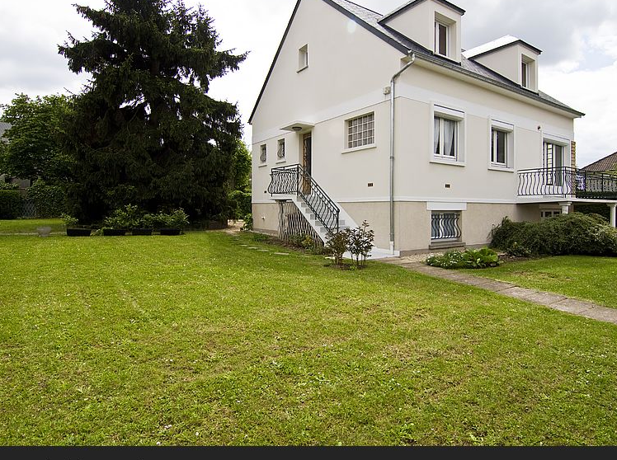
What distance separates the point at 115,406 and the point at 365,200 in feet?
30.9

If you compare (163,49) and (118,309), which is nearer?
(118,309)

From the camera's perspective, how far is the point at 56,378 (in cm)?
309

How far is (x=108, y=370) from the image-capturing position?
3.23 metres

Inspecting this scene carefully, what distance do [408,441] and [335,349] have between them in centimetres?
145

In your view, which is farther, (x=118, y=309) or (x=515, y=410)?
(x=118, y=309)

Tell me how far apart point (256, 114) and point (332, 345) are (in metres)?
15.7

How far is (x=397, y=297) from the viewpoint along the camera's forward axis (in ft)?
18.9

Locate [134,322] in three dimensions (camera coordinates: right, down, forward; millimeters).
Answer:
(-1950, 1046, 4376)

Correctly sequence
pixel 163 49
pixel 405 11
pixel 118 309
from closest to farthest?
pixel 118 309, pixel 405 11, pixel 163 49

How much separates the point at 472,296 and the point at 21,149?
1210 inches

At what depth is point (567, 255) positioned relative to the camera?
10.8 metres

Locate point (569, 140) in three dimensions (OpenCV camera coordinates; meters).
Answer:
(11.02, -3.77, 15.82)

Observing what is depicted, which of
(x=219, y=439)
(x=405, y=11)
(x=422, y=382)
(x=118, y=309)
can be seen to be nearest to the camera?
(x=219, y=439)

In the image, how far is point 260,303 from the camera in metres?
5.25

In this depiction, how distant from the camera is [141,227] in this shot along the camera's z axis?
15.0 m

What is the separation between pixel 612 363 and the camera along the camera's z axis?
135 inches

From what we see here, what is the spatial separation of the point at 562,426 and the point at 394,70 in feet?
32.0

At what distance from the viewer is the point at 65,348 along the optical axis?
3647 millimetres

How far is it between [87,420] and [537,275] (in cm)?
814

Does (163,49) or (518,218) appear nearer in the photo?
(518,218)

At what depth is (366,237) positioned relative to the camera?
8949mm
